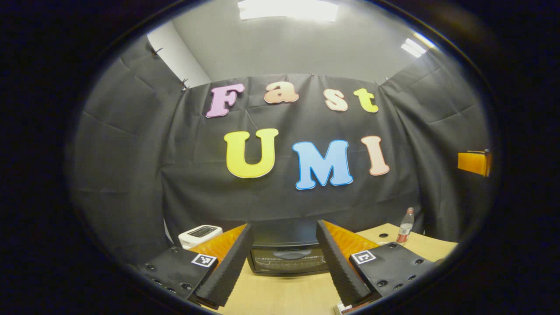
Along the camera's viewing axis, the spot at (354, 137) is 87cm out.
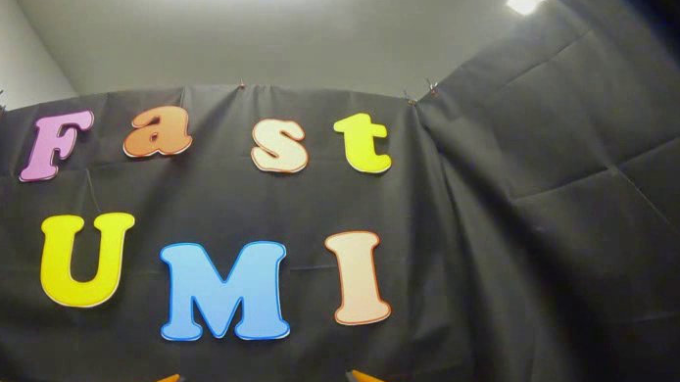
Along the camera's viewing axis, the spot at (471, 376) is 72cm out.
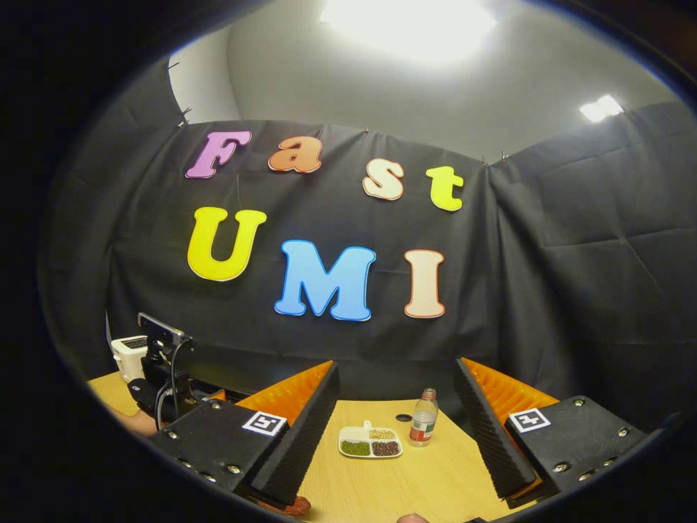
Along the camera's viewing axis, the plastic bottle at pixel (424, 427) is 38cm out.
